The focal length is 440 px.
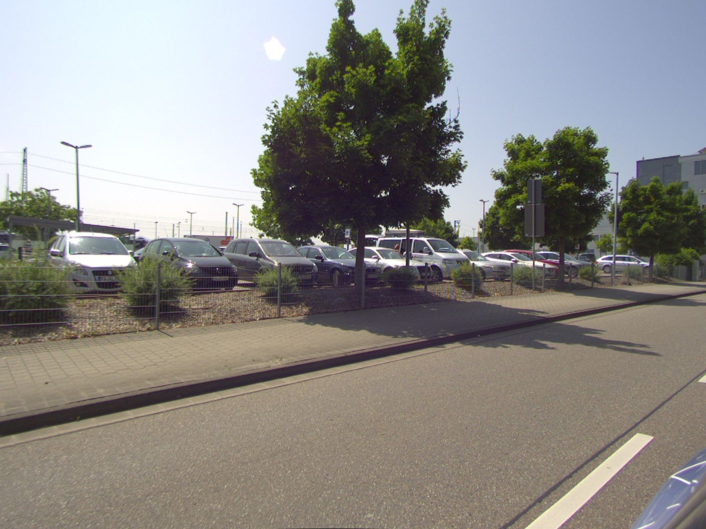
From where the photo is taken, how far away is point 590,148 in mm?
18960

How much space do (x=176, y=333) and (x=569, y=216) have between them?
16.8 metres

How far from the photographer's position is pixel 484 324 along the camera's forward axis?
30.2ft

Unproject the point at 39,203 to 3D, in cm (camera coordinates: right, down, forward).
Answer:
(-2766, -515, 3732)

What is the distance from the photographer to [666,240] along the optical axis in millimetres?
27814

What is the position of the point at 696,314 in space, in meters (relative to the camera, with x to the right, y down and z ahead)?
(9.68, 1.34, 12.84)

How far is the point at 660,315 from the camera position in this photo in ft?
40.7

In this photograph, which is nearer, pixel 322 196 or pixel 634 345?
pixel 634 345

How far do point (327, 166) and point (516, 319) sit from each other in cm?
548

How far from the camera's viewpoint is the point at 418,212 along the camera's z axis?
37.6 feet

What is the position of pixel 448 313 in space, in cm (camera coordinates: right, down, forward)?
(227, 113, 1064)

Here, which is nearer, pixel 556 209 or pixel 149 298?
pixel 149 298

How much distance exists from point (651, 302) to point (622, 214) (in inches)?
605

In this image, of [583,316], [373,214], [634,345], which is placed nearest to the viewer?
[634,345]

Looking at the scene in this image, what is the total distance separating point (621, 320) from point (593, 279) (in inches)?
521

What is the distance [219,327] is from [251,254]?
609cm

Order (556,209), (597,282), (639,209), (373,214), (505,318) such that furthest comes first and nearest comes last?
(639,209)
(597,282)
(556,209)
(373,214)
(505,318)

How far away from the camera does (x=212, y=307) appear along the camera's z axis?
917cm

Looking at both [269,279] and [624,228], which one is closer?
[269,279]

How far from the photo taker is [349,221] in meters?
10.6

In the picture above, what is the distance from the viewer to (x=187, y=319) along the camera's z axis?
8138 millimetres

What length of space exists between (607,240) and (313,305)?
84.4 meters

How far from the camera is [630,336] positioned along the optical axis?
8.93 metres
